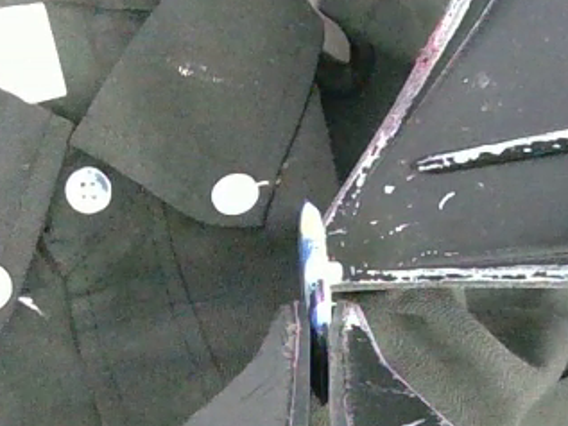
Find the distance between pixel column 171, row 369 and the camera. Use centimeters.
18.7cm.
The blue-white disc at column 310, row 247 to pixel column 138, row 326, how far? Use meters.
0.067m.
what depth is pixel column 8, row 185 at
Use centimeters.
17.3cm.
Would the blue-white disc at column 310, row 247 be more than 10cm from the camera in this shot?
Yep.
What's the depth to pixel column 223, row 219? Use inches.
7.8in.
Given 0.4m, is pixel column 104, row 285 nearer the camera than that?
Yep.
